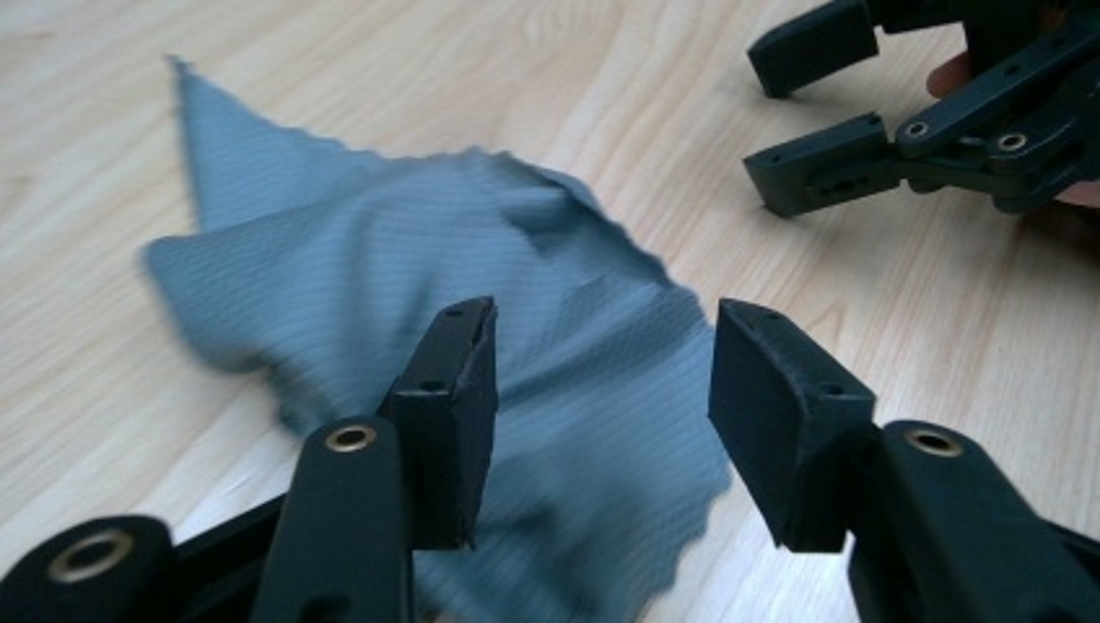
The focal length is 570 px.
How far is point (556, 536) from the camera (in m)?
0.13
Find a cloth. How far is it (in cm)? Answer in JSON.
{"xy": [387, 260], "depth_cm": 13.9}
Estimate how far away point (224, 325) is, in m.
0.13
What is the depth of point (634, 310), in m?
0.15
